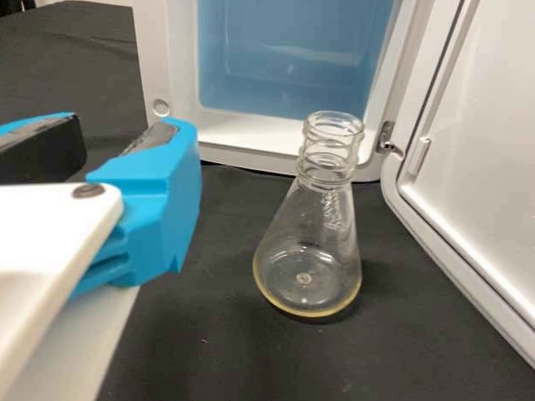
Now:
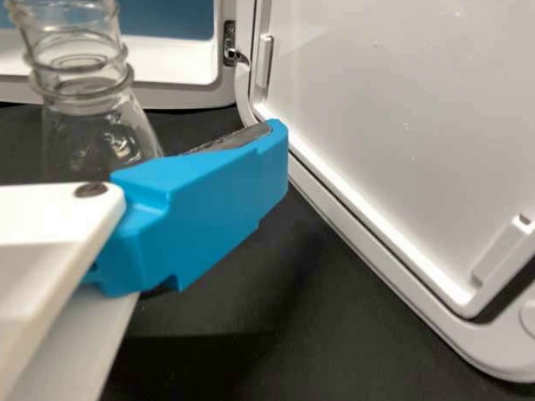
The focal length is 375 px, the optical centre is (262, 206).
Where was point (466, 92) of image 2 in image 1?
out of view
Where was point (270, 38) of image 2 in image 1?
[428, 140]
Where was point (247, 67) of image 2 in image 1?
[400, 157]
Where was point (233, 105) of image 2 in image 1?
[377, 181]
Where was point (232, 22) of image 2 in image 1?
[391, 122]
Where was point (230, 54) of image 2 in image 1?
[385, 145]
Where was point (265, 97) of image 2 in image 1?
[413, 181]
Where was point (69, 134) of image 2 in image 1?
[304, 200]
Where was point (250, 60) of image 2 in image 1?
[404, 152]
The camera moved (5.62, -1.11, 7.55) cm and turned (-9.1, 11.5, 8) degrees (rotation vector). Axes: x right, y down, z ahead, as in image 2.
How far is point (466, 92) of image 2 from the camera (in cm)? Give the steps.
Match in image 1: out of view, so can't triangulate
Depth by eye ≈ 14.9 cm
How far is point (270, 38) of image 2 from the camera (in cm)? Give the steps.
Match in image 1: (428, 140)
Lens distortion: small
Corrected for the turn = (428, 140) rotated by (9.1, -11.5, -8) degrees = (335, 65)
Disparity in x = 335 − 270 = 65 px
Pixels from centre = 335 − 262 = 73 px
Depth = (focal length × move right − pixels from centre × move ahead) ÷ disparity = (375 × 5.62 − 73 × 7.55) ÷ 65 = (2107.5 − 551.15) ÷ 65 = 1556.35 ÷ 65 = 23.9 cm
